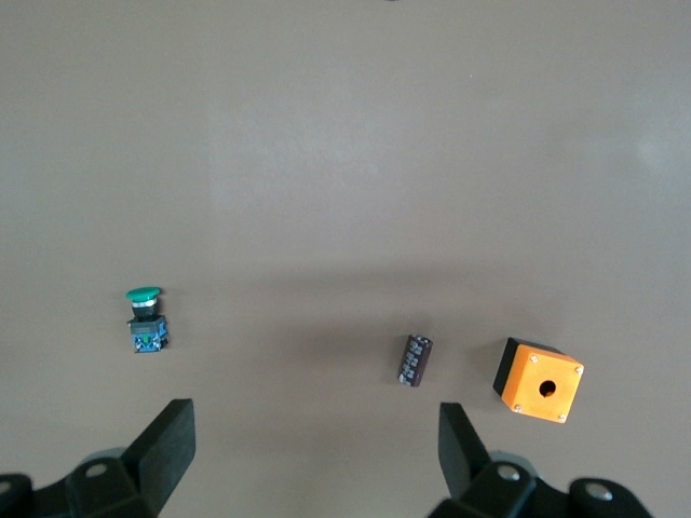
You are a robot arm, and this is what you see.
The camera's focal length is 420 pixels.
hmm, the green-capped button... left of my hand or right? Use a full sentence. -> To center on the green-capped button, the arm must translate left.
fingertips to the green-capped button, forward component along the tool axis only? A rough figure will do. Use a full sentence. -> The forward distance from the fingertips along the gripper's pointing direction to the green-capped button is 347 mm.
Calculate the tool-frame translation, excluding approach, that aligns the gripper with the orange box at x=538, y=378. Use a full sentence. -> It's 244 mm right and 122 mm down in the gripper's frame.
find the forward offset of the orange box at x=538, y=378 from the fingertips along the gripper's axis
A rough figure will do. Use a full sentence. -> Measured along the approach axis, the fingertips are short of the orange box by 326 mm.
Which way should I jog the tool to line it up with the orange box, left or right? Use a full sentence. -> With respect to the fingers, the orange box is located on the right.
